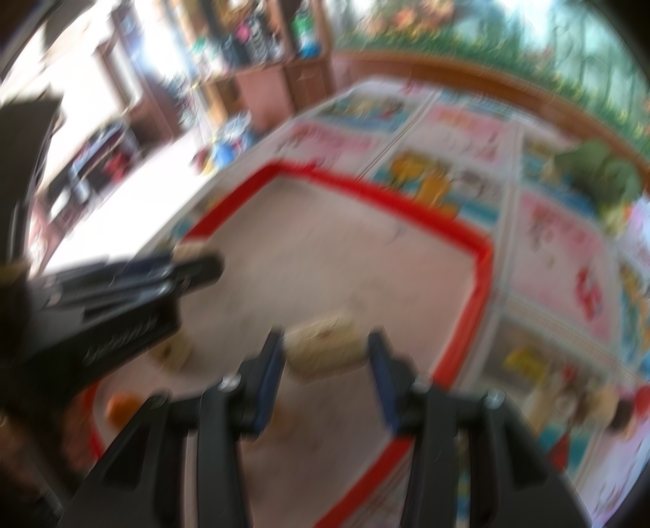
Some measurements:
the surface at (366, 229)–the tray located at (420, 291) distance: 2.5 inches.
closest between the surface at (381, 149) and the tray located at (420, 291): The tray located at (420, 291).
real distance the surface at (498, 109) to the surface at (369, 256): 14.1 inches.
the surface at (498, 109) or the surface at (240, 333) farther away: The surface at (498, 109).
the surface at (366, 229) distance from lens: 7.2 inches.
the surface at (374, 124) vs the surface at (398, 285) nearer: The surface at (398, 285).
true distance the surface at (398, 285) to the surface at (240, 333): 4.2 inches.
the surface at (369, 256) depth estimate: 6.7 inches.
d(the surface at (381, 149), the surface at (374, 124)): 2.7 inches.
